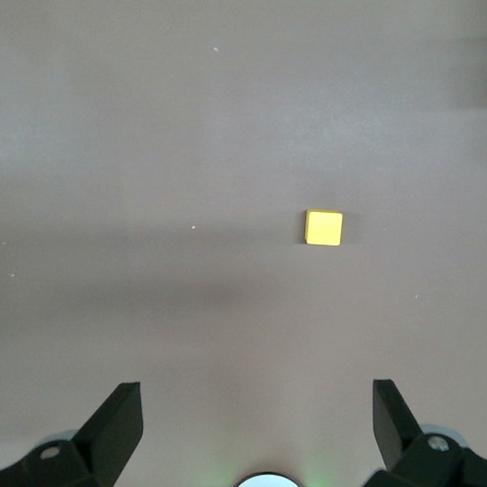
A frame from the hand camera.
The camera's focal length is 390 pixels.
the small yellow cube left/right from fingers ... right by 7 centimeters
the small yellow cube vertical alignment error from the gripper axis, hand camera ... up by 4 centimeters
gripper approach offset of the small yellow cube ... 43 centimeters
